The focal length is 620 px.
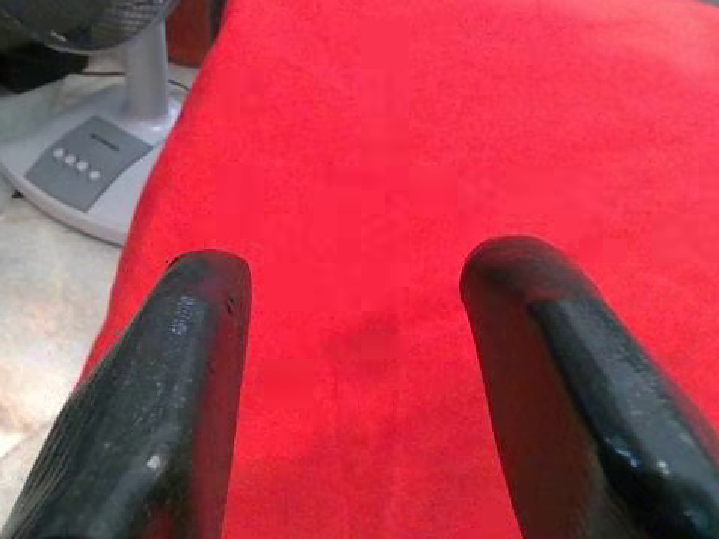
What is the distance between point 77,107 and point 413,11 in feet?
2.174

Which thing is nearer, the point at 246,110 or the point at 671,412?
the point at 671,412

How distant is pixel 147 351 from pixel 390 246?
172mm

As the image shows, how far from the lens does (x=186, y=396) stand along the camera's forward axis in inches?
2.41

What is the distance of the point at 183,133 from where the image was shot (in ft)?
0.879

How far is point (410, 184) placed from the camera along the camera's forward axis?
0.760 feet

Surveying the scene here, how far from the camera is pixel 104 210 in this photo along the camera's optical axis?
684 millimetres

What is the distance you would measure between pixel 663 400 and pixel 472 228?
0.165 metres

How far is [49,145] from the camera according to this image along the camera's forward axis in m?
0.719

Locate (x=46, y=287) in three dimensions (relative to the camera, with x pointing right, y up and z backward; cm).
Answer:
(-34.7, -2.0, -65.5)

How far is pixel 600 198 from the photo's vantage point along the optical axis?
21.6cm

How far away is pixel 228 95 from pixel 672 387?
0.749 feet

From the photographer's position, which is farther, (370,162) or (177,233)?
(177,233)

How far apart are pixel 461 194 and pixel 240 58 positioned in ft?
0.368

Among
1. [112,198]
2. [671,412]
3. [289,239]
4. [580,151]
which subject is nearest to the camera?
[671,412]

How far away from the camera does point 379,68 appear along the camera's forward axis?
23.6 centimetres

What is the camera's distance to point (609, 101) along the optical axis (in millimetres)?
218

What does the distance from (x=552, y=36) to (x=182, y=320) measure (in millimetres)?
200

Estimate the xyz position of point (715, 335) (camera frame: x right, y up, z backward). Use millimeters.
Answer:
(115, -21, -207)

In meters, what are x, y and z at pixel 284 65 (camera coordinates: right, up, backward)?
(-0.031, 0.085, -0.248)

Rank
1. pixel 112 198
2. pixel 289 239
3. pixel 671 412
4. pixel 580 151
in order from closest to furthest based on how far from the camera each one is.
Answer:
pixel 671 412 → pixel 580 151 → pixel 289 239 → pixel 112 198

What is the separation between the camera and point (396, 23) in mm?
236

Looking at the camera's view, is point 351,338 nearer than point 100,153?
Yes
